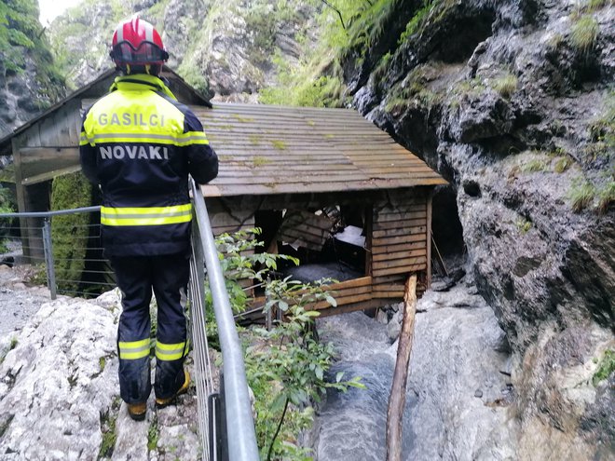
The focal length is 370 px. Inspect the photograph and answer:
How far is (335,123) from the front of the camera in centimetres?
1049

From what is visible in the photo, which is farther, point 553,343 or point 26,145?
point 26,145

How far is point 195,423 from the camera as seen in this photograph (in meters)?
2.30

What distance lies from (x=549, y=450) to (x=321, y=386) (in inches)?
172

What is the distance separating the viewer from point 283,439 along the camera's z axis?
2879mm

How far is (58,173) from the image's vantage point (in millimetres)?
9117

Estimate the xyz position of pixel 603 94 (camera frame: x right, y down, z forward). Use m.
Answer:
(4.56, -2.10, 5.70)

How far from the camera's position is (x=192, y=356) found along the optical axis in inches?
115

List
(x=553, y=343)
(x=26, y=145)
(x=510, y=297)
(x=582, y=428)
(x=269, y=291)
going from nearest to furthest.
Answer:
(x=269, y=291) < (x=582, y=428) < (x=553, y=343) < (x=510, y=297) < (x=26, y=145)

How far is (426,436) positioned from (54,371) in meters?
6.52

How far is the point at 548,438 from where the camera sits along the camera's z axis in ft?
16.2

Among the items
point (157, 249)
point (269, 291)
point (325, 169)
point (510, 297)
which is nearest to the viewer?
point (157, 249)

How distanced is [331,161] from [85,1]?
148ft

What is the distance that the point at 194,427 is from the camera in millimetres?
2266

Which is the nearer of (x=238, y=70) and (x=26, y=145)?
(x=26, y=145)

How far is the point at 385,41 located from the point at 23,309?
38.5 feet

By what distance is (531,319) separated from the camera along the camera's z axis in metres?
6.11

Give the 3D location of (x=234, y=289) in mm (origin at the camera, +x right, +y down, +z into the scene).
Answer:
(-561, 450, 2834)

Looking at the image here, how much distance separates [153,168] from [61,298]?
3.94 m

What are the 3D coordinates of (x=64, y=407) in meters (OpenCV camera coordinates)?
(-1.57, 1.14, 2.39)

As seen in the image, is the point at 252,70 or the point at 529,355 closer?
the point at 529,355

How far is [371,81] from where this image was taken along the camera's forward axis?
12.2 meters

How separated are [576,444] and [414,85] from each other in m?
8.58
